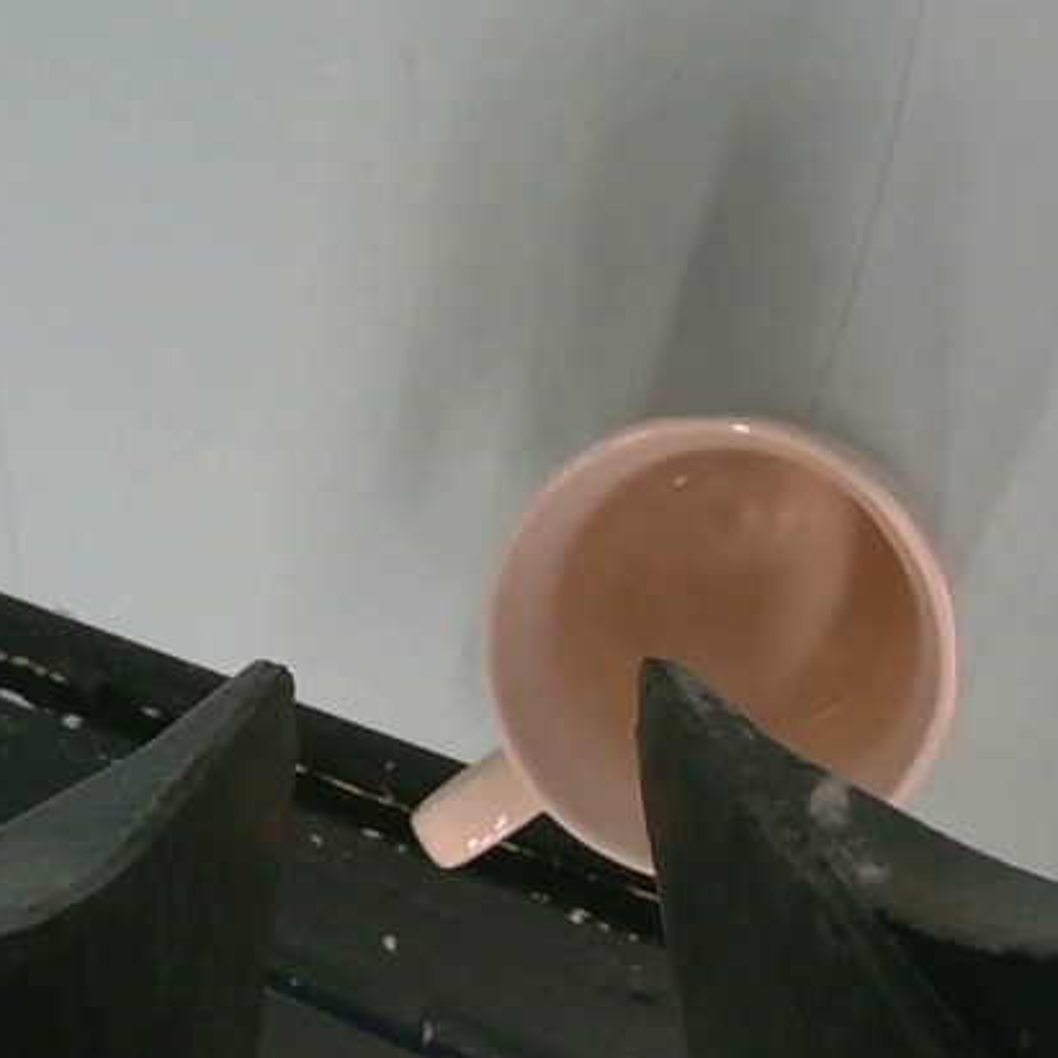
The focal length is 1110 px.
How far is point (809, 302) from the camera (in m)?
0.271
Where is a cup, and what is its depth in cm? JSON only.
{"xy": [714, 552], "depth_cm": 27.9}
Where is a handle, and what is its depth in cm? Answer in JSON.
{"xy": [480, 809], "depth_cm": 23.1}
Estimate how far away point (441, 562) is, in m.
0.315
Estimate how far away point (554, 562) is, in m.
0.227
